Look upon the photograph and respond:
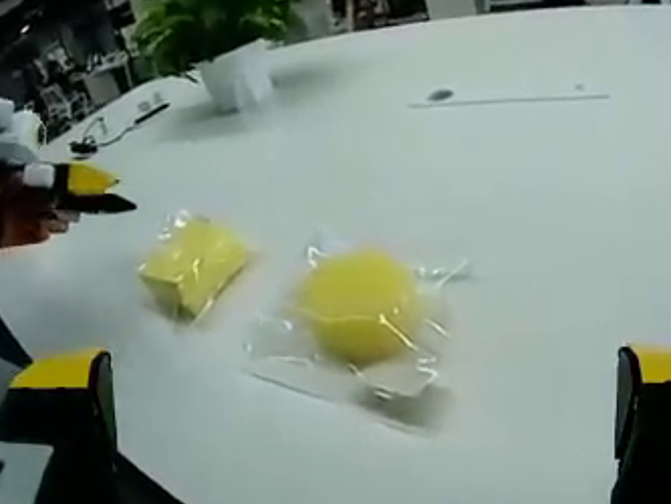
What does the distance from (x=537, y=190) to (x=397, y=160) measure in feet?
0.585

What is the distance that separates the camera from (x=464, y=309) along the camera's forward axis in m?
0.294

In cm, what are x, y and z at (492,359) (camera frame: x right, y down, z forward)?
(9.8, 7.2, 25.3)

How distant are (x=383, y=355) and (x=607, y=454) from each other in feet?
0.507

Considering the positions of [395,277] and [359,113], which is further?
[359,113]

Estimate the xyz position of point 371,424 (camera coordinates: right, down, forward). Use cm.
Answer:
(2.0, 10.8, 24.9)

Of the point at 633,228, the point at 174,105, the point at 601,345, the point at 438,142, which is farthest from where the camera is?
the point at 174,105

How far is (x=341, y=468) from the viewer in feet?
0.757

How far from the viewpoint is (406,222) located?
39.1 cm

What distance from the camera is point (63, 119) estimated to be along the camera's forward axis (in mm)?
4770

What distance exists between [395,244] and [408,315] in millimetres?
113

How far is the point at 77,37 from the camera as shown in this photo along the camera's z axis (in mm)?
4778

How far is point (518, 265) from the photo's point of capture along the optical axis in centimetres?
30.4

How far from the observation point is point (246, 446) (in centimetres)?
25.9

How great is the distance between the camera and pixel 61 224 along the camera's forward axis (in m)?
0.398

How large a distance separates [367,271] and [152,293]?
25.7 centimetres

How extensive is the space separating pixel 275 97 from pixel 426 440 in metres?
0.774

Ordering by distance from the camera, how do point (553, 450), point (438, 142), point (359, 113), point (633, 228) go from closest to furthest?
point (553, 450) → point (633, 228) → point (438, 142) → point (359, 113)

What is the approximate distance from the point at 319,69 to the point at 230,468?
88.8cm

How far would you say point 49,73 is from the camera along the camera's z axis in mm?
4626

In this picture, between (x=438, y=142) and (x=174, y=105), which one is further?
(x=174, y=105)

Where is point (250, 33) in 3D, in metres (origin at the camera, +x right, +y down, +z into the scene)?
(-0.173, -0.420, 0.740)
